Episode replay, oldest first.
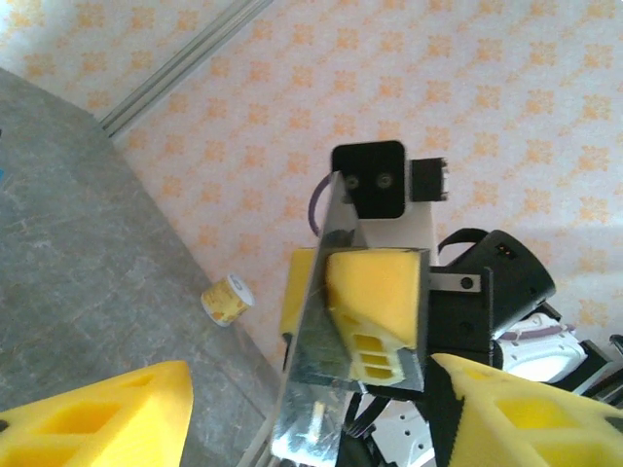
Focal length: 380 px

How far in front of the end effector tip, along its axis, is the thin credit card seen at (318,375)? Approximately 0.7 inches.
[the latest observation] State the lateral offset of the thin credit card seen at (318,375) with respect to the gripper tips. 0.1 inches right.
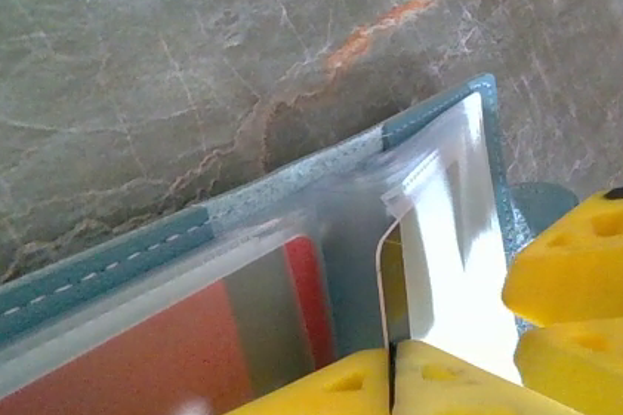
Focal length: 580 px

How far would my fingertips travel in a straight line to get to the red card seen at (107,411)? Approximately 1.8 inches.
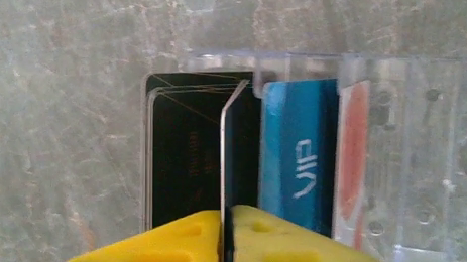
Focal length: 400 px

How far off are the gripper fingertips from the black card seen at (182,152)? Approximately 1.2 inches.
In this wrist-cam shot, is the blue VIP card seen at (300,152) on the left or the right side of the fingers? Right.
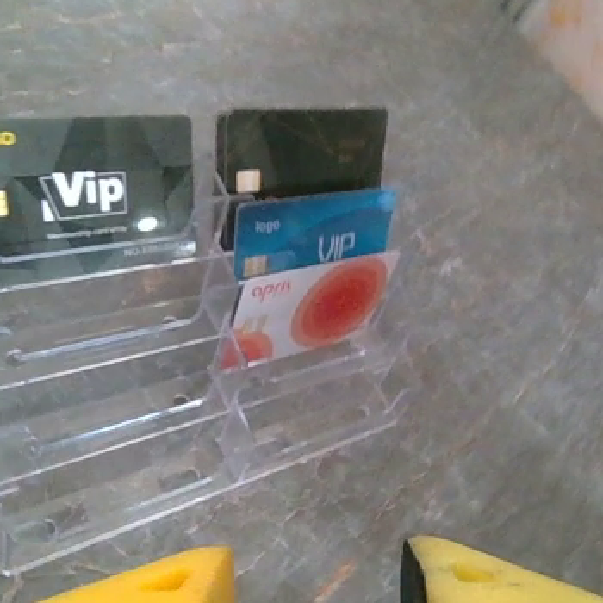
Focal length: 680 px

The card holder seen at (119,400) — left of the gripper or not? Yep.
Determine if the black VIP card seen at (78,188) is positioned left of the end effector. Yep.
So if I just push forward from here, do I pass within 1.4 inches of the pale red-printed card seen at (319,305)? Nope.
